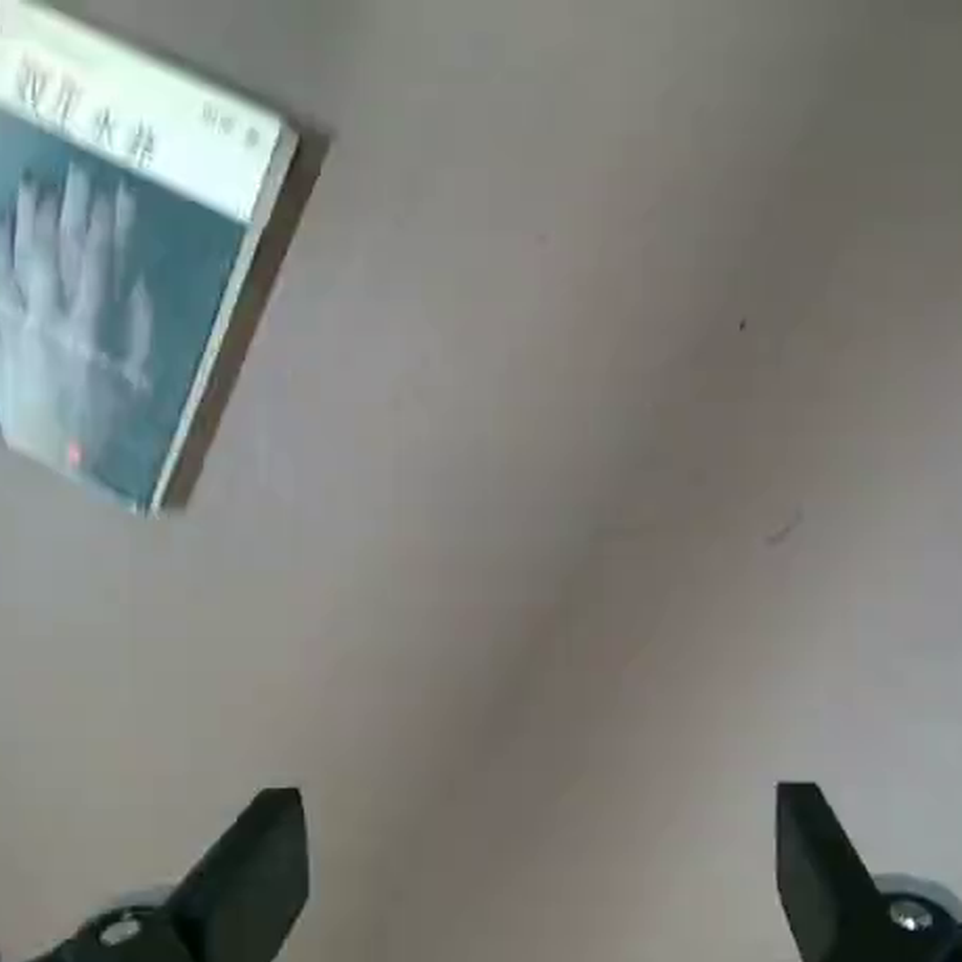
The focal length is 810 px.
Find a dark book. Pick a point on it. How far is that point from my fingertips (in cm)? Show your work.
Where the fingertips would meet: pixel (547, 790), depth: about 15.6 cm
Dark book: pixel (97, 292), depth: about 41.5 cm
Ahead = object depth - fingertip depth = 41.5 - 15.6 = 25.9 cm
Right of the fingertips: about -24.6 cm
Down from the fingertips: about -16.5 cm
Total distance = sqrt(ahead^2 + right^2 + down^2) = sqrt(25.9^2 + (-24.6)^2 + (-16.5)^2) = 39.3 cm
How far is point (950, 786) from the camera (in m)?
0.391
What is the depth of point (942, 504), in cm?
37.4
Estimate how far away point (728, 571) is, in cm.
39.3
